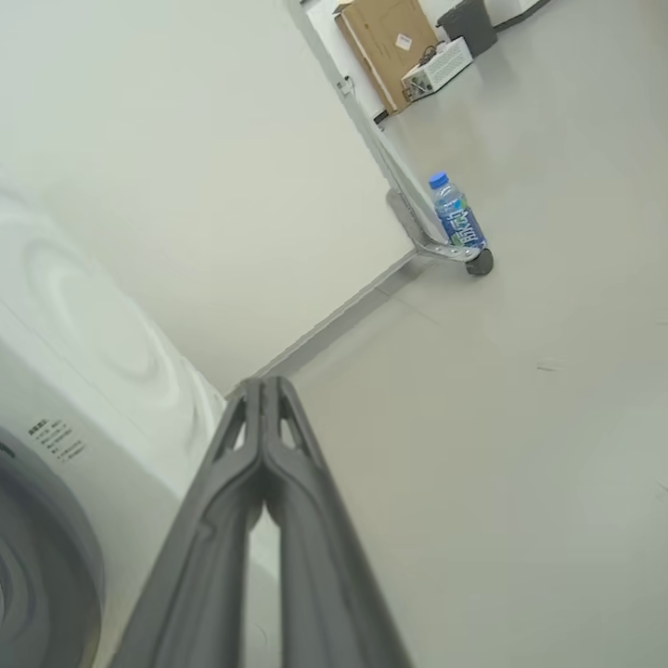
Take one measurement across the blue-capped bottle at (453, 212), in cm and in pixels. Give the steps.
Actual size: about 24.4 cm
Edge pixels: (435, 173), (483, 274)
Size in pixels = sqrt((483 - 435)^2 + (274 - 173)^2) = 112 px
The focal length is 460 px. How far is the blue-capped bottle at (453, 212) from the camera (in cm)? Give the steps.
Depth = focal length * actual size / size in pixels = 460 * 24.4 / 112 = 100.2 cm
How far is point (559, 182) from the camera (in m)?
1.068
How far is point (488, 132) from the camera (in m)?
1.590
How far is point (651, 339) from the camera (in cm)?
62.5
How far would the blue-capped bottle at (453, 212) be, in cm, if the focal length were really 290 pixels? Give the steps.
Depth = focal length * actual size / size in pixels = 290 * 24.4 / 112 = 63.2 cm
